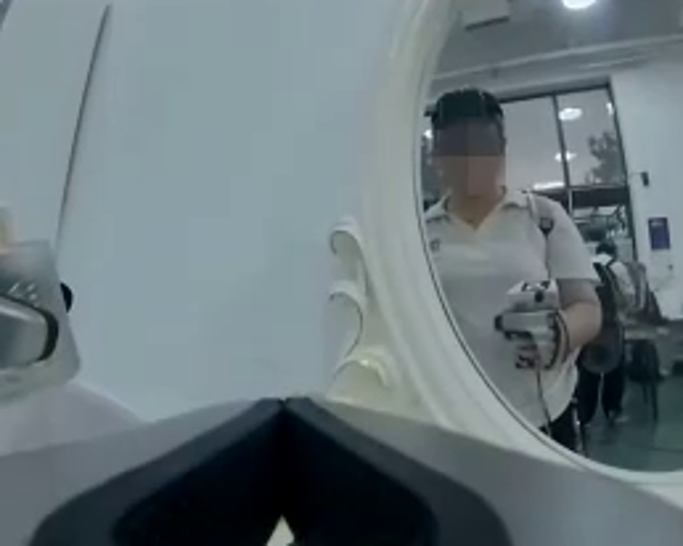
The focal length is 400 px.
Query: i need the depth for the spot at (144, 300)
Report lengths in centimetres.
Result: 61.8 centimetres.
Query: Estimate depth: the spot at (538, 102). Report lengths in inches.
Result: 14.1 inches.
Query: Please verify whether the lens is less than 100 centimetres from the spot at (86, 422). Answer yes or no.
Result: Yes.
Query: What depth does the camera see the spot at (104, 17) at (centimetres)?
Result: 82.1 centimetres.
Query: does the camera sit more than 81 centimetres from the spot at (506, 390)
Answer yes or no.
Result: No.
